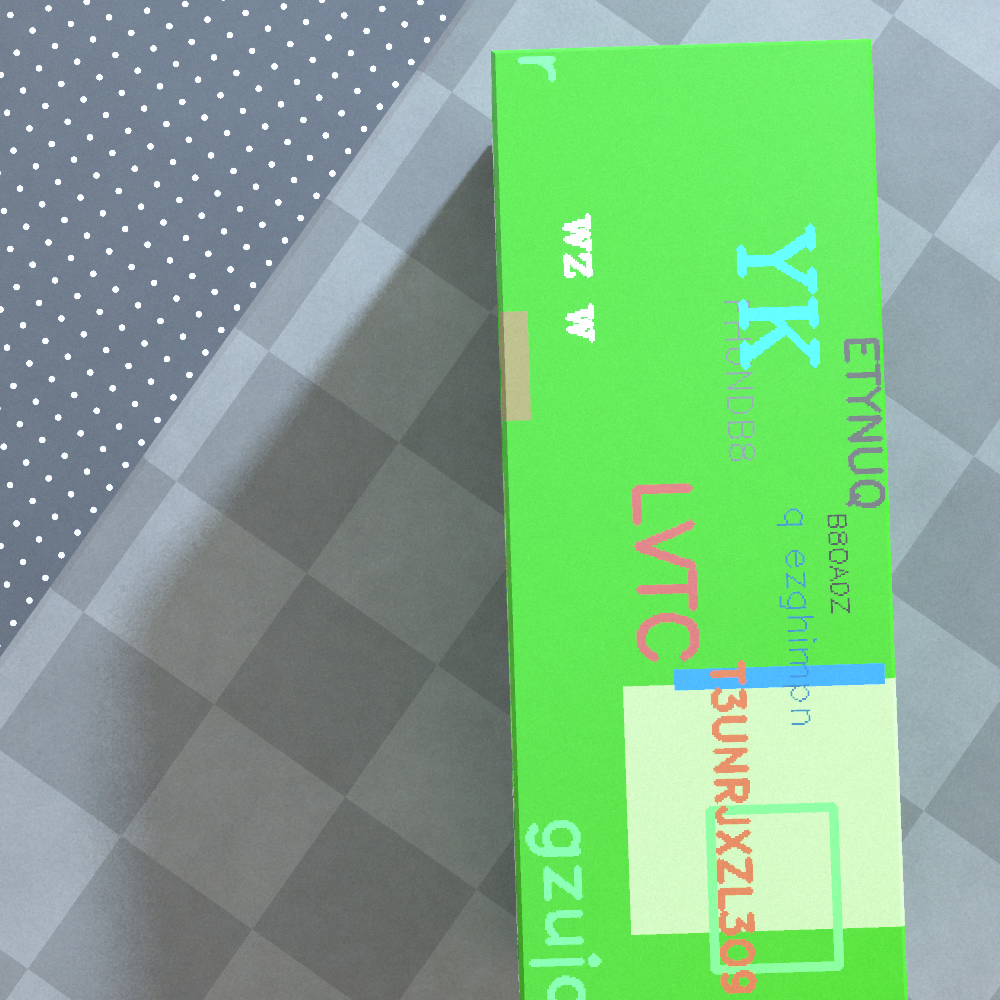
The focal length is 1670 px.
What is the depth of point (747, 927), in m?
0.308
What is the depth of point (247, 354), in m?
0.381
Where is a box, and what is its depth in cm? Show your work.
Position in the image: (697, 523)
Opposite edges: (505, 531), (889, 519)
Apparent size = √((889 - 505)² + (531 - 519)²) = 384 px
True size ≈ 7.1 cm
Distance = focal length · true size / apparent size = 1670 · 7.1 / 384 = 30.9 cm
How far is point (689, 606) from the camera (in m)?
0.310
